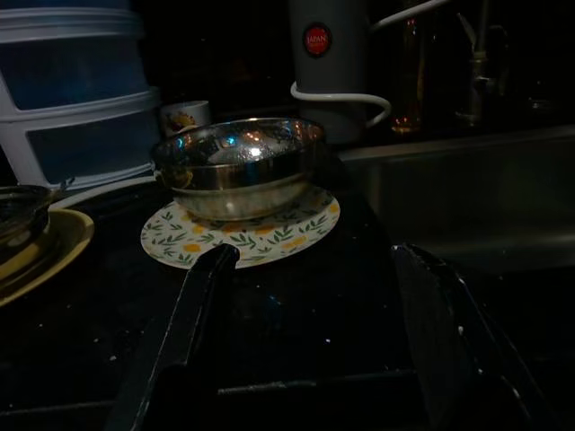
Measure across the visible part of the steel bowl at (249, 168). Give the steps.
Physical size ~ 14.6 cm
Opposite edges: (159, 181), (314, 159)
Size in the image = sqrt((314 - 159)**2 + (181 - 159)**2) = 157 px
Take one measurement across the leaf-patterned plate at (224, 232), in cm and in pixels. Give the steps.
Physical size ~ 18.1 cm
Opposite edges: (141, 241), (336, 221)
Size in the image = sqrt((336 - 141)**2 + (241 - 221)**2) = 196 px
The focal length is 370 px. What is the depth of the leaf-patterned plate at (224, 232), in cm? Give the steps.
Depth = focal length * physical size / size in the image = 370 * 18.1 / 196 = 34.2 cm
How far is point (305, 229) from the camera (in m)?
0.338
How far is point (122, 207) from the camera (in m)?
0.441
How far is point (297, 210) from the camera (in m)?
0.378
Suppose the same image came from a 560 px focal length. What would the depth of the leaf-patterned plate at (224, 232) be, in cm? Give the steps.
Depth = focal length * physical size / size in the image = 560 * 18.1 / 196 = 51.7 cm
